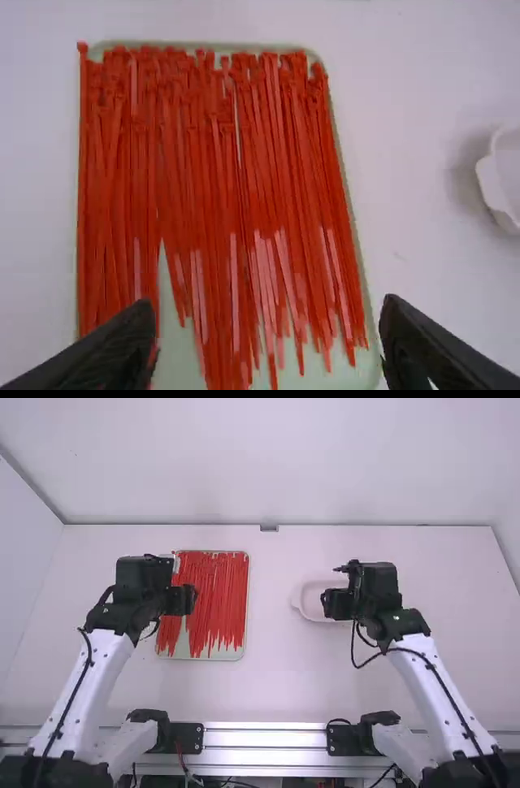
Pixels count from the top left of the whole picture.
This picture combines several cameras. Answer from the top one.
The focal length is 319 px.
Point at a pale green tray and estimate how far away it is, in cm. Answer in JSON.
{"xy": [358, 370], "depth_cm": 29.8}
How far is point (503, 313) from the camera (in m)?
0.347
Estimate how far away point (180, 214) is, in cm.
30.1
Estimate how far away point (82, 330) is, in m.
0.260
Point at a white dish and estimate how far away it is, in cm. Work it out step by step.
Pixel: (500, 187)
Edge pixels: (497, 130), (497, 222)
Span in the image = 222 - 130 = 92 px
Actual span: about 10.6 cm
Depth = focal length * actual span / span in the image = 319 * 10.6 / 92 = 36.8 cm
